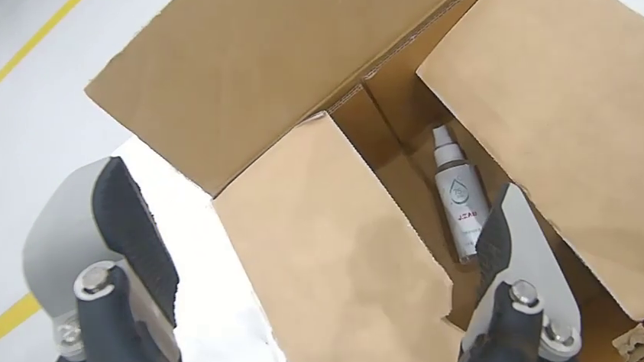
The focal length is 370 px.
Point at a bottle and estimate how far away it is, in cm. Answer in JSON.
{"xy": [458, 183], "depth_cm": 34.4}
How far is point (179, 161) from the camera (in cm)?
28.8
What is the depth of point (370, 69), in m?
0.29
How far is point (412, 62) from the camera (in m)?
0.30
